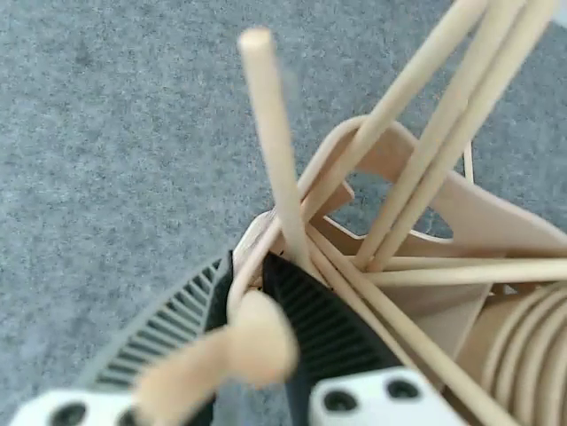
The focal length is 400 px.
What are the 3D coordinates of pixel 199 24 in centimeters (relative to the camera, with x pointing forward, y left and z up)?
(28.7, 5.9, 13.6)

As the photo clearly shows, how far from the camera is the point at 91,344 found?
8.92 inches

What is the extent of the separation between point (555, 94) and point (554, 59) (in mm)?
34

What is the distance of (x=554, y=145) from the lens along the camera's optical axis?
31.9 centimetres

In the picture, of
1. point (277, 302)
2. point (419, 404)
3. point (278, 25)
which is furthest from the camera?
point (278, 25)

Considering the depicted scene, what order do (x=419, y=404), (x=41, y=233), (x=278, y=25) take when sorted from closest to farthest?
(x=419, y=404), (x=41, y=233), (x=278, y=25)

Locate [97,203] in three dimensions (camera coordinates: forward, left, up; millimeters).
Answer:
(245, 113, 7)

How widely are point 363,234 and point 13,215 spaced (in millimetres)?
218

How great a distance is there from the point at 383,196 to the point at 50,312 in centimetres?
22.0

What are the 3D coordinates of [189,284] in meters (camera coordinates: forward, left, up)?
(0.112, 0.026, -0.019)

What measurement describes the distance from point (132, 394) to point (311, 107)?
0.242m

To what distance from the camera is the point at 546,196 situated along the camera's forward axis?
31.1 cm

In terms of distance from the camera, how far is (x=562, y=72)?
0.338m

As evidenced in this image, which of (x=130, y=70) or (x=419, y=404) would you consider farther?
(x=130, y=70)

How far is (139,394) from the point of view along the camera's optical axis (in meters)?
0.076

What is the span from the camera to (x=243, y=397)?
0.235 meters

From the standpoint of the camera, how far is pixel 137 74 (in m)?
0.269

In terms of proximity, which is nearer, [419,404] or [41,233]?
[419,404]

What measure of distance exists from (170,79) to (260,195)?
0.329 feet

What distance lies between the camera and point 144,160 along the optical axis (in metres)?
0.256

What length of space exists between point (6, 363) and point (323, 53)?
0.283m

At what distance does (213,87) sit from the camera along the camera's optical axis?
0.903 feet
